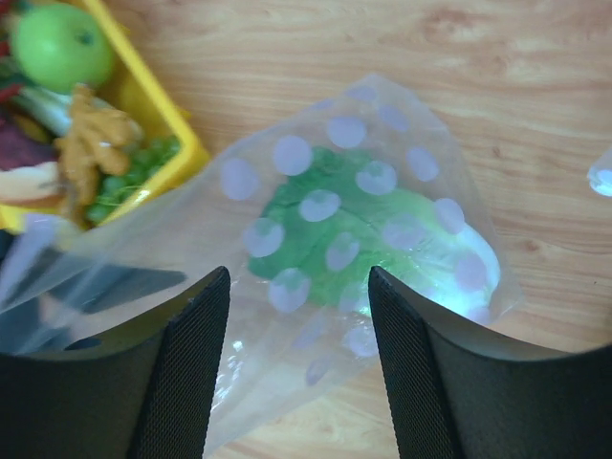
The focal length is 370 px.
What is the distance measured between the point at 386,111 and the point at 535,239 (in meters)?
0.165

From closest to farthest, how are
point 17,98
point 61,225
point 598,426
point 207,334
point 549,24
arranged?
1. point 598,426
2. point 207,334
3. point 61,225
4. point 549,24
5. point 17,98

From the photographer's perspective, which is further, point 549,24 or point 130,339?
point 549,24

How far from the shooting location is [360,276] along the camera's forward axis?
10.16 inches

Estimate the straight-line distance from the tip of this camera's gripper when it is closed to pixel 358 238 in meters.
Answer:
0.114

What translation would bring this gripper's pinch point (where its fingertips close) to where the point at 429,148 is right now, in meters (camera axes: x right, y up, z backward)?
(0.113, 0.090, -0.174)

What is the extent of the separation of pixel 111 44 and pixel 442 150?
1.061ft

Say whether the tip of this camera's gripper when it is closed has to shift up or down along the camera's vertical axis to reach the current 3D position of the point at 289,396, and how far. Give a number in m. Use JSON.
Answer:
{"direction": "down", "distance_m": 0.138}

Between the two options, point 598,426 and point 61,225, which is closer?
point 598,426

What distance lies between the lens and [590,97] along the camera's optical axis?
294mm

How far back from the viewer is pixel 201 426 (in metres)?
0.109

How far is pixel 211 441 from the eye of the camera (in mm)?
366

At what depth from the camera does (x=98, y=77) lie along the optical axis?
0.349m

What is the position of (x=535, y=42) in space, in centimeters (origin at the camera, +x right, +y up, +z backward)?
(19.5, 15.4, -30.5)

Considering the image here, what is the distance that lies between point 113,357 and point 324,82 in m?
0.332

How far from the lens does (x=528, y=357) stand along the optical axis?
6.4 centimetres

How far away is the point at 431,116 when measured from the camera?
12.74 inches

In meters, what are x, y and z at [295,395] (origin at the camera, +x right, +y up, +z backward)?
(-0.006, -0.157, -0.346)

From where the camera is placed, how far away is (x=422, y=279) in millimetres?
243

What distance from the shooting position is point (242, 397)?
0.359 meters

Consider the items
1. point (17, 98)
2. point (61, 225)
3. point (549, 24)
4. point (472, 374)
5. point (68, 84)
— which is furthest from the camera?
point (17, 98)

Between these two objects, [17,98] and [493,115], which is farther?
[17,98]

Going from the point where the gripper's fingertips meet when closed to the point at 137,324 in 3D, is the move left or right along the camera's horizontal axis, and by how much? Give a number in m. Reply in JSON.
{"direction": "left", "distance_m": 0.039}

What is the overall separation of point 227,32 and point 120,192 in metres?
0.194

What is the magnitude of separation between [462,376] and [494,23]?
347 millimetres

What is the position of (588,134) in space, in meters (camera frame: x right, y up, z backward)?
(0.230, 0.075, -0.293)

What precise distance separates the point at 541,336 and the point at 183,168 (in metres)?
0.329
